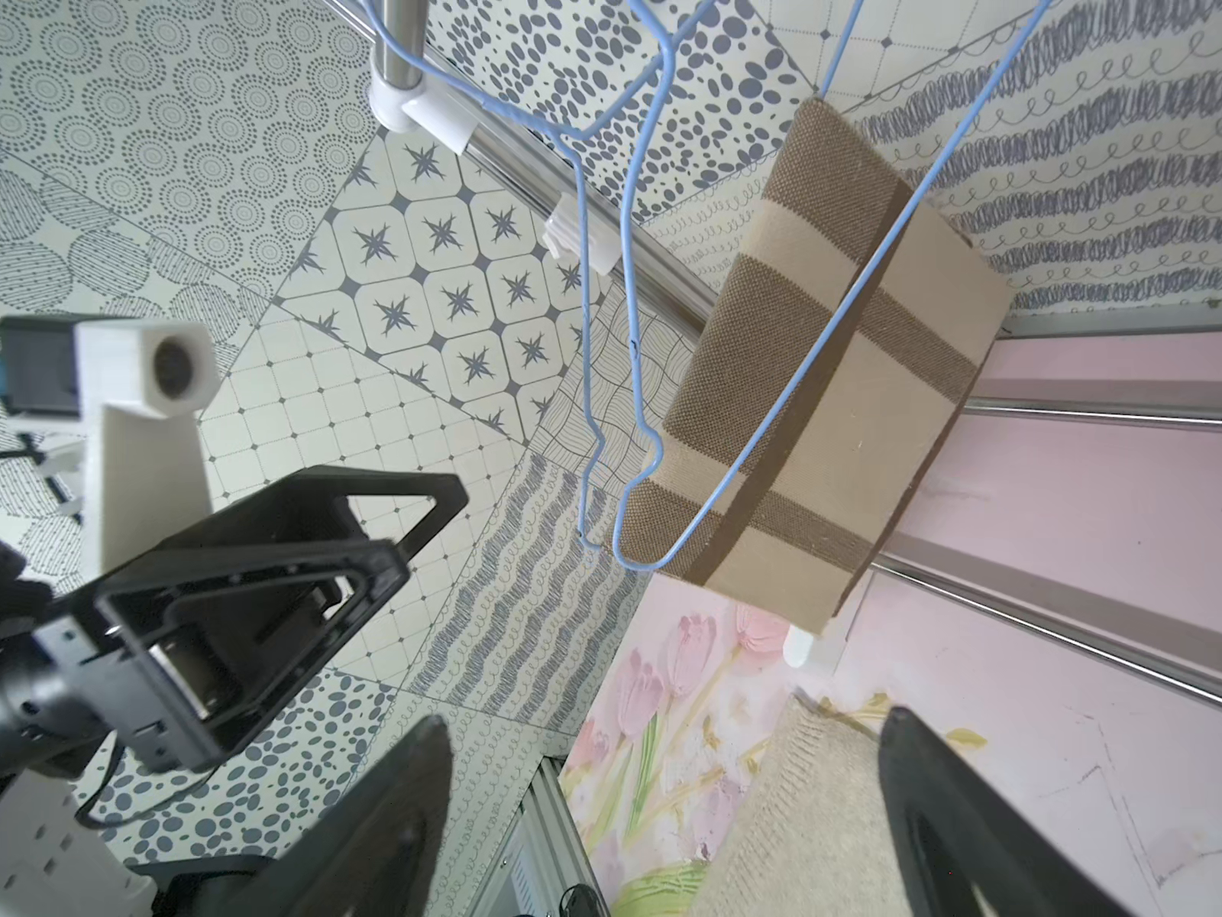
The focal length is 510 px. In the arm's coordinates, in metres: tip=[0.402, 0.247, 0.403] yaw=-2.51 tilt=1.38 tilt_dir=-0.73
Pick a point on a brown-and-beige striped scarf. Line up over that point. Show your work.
Brown-and-beige striped scarf: pixel (822, 381)
Going straight down, the gripper lands: below the image
Offset right in the image ≈ -0.004 m
Offset up in the image ≈ 0.254 m
Image right, in the arm's axes = (cos(yaw), sin(yaw)) = (cos(-2.51), sin(-2.51)) = (-0.807, -0.590)
Image up, in the arm's axes = (-sin(yaw), cos(yaw)) = (0.590, -0.807)
Move = offset right * image right + offset up * image up = -0.004 * (-0.807, -0.590) + 0.254 * (0.590, -0.807) = (0.153, -0.203) m
New position = tip + move = (0.402, 0.247) + (0.153, -0.203) = (0.555, 0.044) m
Distance to move = sqrt(0.153^2 + (-0.203)^2) = 0.254 m
Lined up before moving (within 0.02 m)? 0.254 >= 0.02, so no
